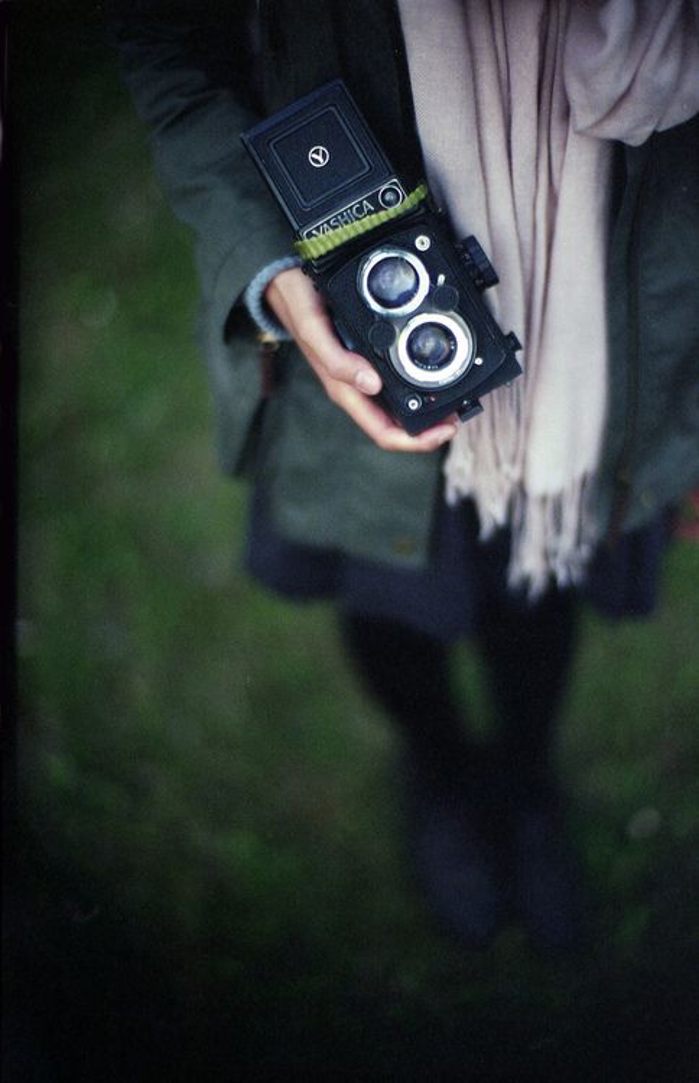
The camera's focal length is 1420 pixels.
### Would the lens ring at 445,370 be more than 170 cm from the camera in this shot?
no

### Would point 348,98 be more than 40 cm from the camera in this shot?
yes

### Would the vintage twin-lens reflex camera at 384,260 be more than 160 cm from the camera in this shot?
no

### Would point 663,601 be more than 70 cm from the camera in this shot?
yes

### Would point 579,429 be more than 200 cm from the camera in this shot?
no

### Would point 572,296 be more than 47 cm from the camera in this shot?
yes

